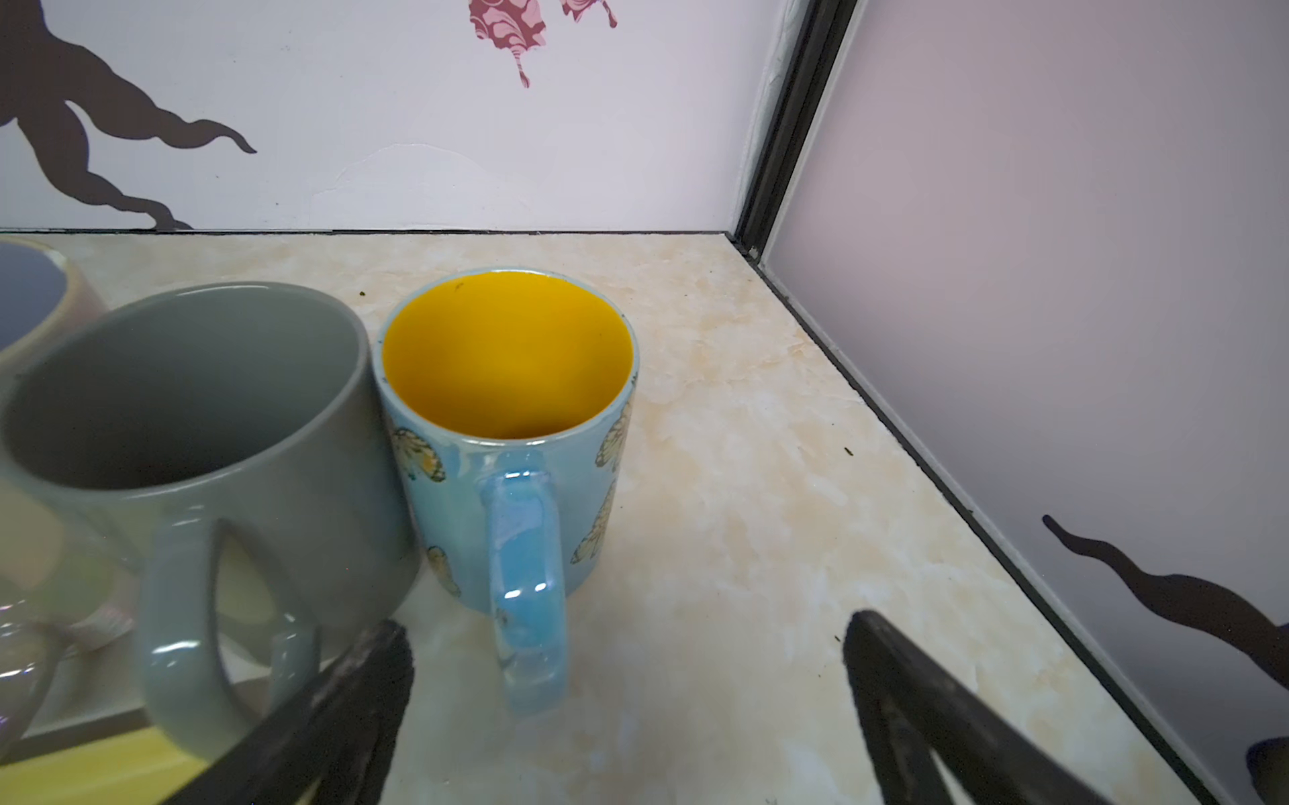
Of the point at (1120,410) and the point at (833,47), the point at (1120,410) is lower.
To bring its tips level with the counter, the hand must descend 4.4 inches.
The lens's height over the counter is 8.3 inches.
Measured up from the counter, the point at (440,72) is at 4.1 inches.
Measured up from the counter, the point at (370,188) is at 0.6 inches.
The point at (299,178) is 0.9 inches above the counter.
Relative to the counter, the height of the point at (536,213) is 0.0 inches.
